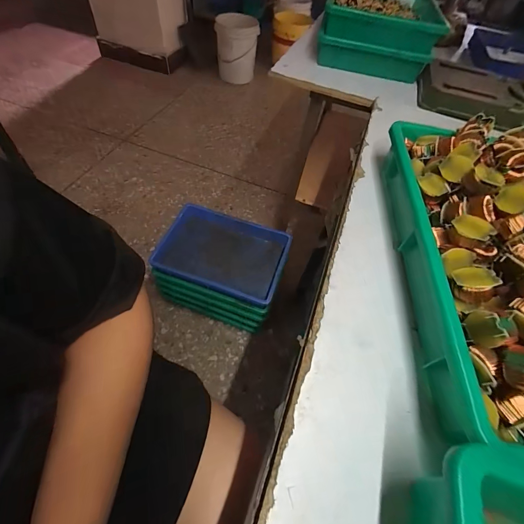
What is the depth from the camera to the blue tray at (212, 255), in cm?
86.7
